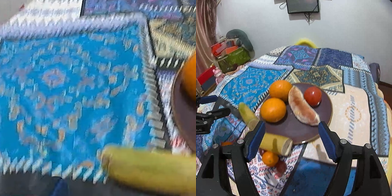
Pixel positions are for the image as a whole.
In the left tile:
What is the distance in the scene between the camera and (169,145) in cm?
20.5

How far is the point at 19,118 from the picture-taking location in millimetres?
236

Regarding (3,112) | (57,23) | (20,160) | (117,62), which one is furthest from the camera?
(57,23)

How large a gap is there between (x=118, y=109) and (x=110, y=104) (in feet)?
0.043

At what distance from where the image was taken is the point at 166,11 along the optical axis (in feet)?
1.374

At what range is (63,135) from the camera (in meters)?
0.233

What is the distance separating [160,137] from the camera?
213 millimetres

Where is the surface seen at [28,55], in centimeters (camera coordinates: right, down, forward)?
(-10.5, -6.4, 33.0)

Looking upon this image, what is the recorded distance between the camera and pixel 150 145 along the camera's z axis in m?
0.210

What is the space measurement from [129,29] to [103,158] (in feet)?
0.764

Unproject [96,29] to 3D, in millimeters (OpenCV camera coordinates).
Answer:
(-6, -115, 380)

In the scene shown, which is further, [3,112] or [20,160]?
[3,112]

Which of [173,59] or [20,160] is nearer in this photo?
[20,160]

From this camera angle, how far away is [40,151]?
0.217 metres

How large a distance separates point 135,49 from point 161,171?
0.607ft

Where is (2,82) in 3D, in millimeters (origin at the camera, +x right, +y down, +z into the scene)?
(-118, -20, 265)

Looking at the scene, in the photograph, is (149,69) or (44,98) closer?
(44,98)

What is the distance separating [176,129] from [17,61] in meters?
0.233

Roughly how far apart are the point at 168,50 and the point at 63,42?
0.543 ft

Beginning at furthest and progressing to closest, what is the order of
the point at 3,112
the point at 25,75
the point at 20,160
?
1. the point at 25,75
2. the point at 3,112
3. the point at 20,160

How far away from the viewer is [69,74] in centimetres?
29.3

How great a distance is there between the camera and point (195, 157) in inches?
6.42

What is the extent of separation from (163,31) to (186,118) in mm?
204
